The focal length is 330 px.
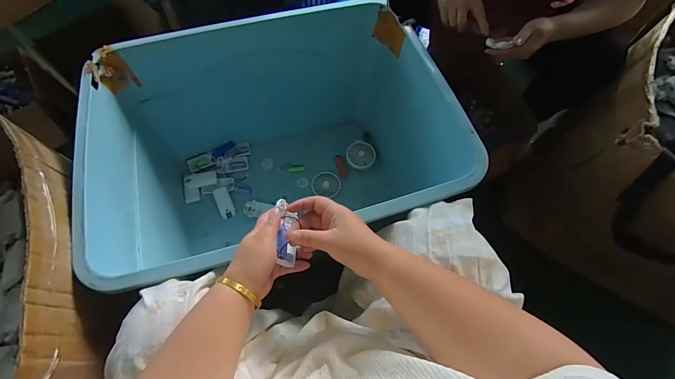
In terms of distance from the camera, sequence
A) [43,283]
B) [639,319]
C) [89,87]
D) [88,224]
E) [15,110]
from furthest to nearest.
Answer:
1. [15,110]
2. [639,319]
3. [89,87]
4. [88,224]
5. [43,283]

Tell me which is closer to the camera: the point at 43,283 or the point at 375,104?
the point at 43,283

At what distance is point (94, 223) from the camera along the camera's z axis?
52.0 cm

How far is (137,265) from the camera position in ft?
1.943

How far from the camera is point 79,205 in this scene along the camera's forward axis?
512mm

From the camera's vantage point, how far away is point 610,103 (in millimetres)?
643

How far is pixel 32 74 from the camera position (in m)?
0.926

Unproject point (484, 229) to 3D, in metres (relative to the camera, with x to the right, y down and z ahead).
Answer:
(0.440, 0.119, 1.002)

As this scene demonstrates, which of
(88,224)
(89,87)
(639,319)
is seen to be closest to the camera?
(88,224)

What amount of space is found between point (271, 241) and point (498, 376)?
28.5cm

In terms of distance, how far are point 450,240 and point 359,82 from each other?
1.905 feet

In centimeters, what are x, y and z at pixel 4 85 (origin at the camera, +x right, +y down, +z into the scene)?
(-98.0, -30.8, 91.8)

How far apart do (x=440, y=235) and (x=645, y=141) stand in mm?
376

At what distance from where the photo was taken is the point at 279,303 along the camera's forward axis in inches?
33.31

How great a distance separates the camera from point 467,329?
13.46 inches

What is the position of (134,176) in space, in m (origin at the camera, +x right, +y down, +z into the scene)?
(-0.434, -0.027, 0.680)

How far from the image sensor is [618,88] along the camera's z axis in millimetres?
632

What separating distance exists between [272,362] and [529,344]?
29.6cm

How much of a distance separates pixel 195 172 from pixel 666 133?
1043mm

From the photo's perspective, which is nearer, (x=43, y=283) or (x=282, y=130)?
(x=43, y=283)

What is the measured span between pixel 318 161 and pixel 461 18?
1.711 feet

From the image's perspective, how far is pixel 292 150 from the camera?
1.001 metres

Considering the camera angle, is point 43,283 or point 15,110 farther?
point 15,110
